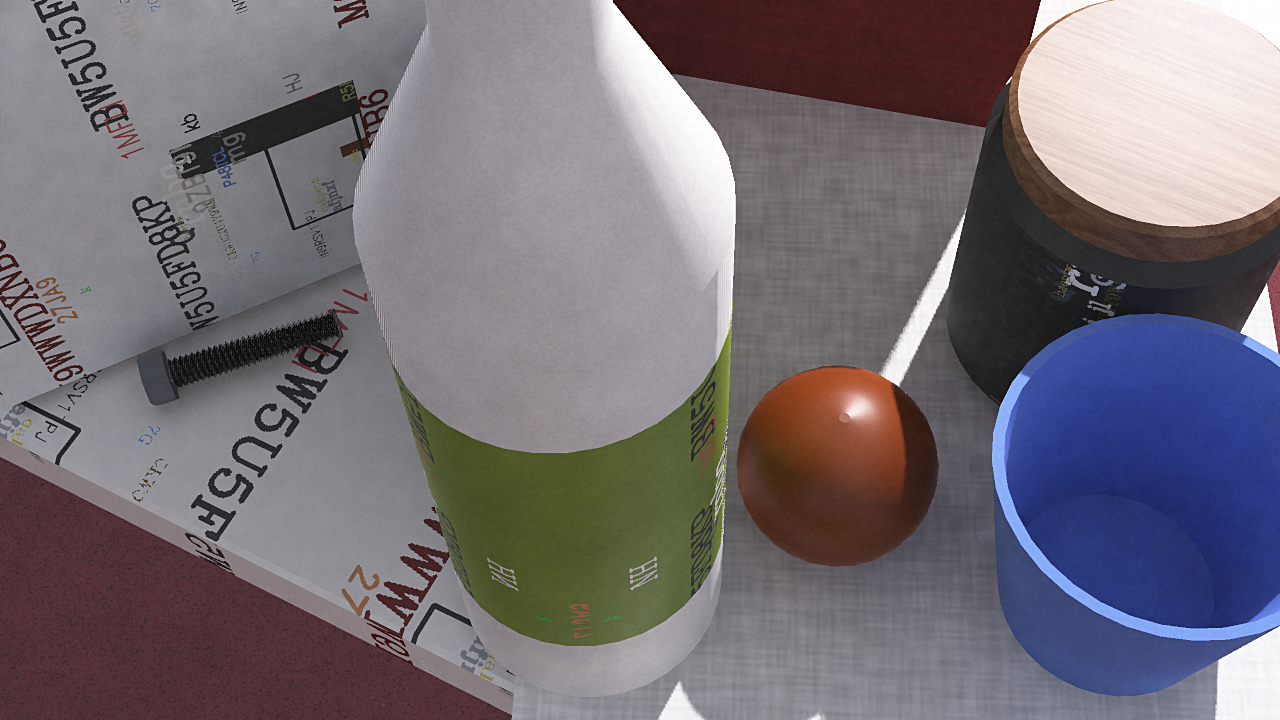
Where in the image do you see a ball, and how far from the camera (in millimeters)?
(837, 466), 452 millimeters

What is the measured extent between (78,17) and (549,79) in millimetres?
189

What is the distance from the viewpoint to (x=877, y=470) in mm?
453

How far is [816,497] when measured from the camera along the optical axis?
0.45m

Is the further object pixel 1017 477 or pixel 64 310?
pixel 64 310

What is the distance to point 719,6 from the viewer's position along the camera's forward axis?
55.5cm

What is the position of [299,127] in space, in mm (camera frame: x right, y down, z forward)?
(-98, -67, 487)

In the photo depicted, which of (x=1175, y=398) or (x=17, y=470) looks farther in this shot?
(x=17, y=470)

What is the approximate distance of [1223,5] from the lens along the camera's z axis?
60.3 centimetres

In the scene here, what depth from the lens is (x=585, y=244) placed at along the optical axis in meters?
0.30

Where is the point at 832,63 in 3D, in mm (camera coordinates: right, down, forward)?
(64, -99, 565)

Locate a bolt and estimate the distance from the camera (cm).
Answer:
(222, 358), 52.7 cm

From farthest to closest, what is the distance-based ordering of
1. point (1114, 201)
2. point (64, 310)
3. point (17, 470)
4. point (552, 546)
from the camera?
point (17, 470)
point (64, 310)
point (1114, 201)
point (552, 546)

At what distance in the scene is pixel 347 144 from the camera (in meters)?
0.50

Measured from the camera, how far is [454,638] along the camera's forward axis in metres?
0.49

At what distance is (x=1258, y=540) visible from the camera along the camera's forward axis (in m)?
0.46

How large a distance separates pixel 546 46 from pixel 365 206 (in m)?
0.07

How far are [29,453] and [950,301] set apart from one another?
0.29 m

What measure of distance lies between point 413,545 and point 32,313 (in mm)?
131
